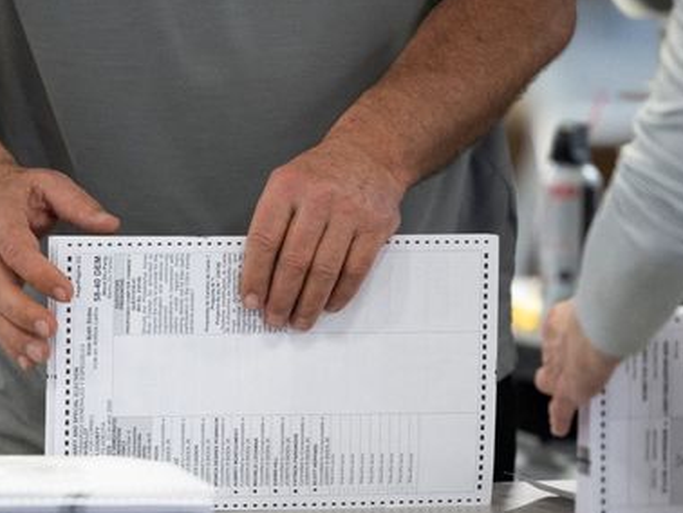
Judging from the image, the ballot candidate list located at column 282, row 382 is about 31 cm long.
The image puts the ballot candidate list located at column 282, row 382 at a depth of 259 cm.
